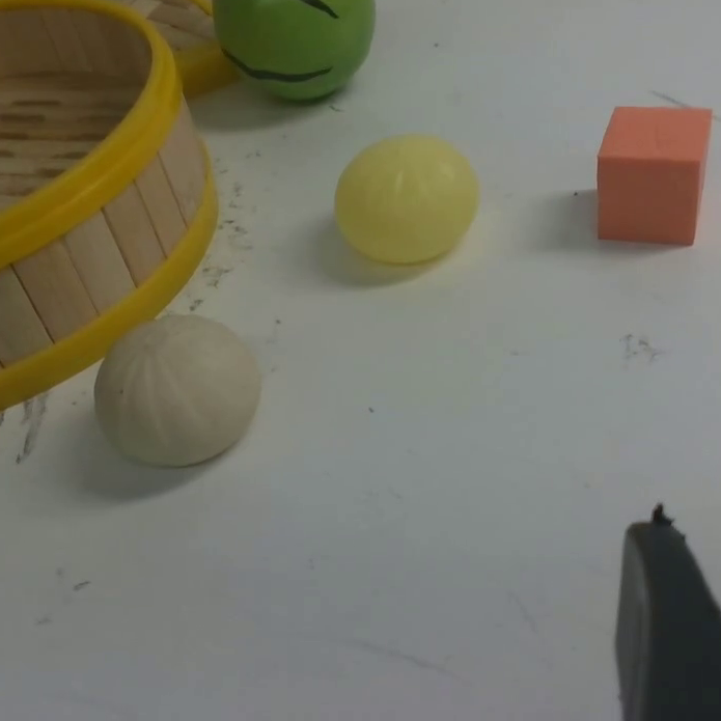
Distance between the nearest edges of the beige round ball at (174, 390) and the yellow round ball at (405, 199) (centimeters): 6.8 cm
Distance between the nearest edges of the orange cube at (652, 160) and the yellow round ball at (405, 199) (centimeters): 4.5 cm
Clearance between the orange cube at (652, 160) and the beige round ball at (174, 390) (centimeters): 13.6 cm
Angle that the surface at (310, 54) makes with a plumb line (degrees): 13°
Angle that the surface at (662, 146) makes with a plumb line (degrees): 88°
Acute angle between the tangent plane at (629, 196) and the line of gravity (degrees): 2°
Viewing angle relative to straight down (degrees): 46°
